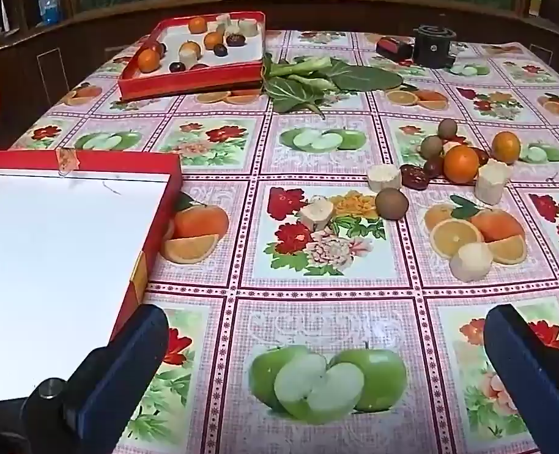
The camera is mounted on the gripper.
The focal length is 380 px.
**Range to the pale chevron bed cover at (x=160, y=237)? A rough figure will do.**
No pale chevron bed cover in view

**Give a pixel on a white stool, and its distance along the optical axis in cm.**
Not in the image

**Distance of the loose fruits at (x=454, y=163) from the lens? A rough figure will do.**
Roughly 30 centimetres

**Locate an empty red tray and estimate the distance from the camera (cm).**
(x=25, y=272), 25 centimetres

